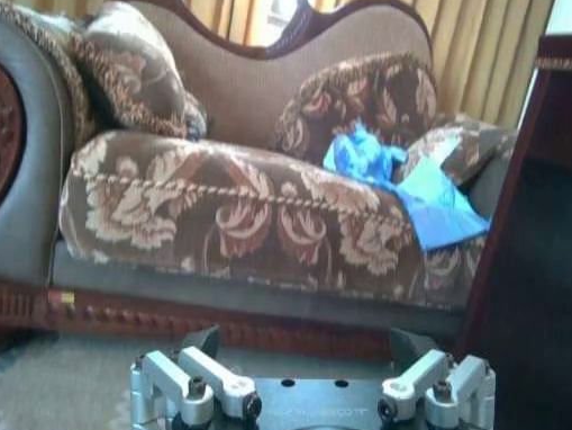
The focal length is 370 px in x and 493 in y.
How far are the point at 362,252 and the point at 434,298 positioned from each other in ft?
0.89

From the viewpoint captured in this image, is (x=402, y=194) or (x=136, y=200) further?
(x=402, y=194)

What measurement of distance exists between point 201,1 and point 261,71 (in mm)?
764

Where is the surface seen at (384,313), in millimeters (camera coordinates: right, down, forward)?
(310, 231, 1142)

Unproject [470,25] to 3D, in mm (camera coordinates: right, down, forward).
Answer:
(1408, -1085, 2770)

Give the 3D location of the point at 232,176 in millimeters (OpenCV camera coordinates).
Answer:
(-131, -71, 893)

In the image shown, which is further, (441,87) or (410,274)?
(441,87)

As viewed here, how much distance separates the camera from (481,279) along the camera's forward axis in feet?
2.45

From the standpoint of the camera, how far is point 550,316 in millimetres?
627

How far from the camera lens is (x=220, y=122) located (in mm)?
1614

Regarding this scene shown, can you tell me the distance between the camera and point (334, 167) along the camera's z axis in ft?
4.44

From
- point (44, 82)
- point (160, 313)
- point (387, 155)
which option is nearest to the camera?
point (44, 82)

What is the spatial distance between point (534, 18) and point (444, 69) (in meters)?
0.81

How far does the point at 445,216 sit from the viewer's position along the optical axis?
3.688 feet

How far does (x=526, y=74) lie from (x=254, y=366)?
2.97m

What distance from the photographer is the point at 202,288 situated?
966mm

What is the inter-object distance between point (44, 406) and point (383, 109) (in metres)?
1.46

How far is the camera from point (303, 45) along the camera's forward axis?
71.85 inches

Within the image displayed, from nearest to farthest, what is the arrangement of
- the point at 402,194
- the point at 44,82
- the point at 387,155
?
the point at 44,82 → the point at 402,194 → the point at 387,155

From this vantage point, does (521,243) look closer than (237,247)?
Yes

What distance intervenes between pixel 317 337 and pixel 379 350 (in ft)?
0.73

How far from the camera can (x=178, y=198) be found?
838 mm

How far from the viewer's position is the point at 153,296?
3.101 feet
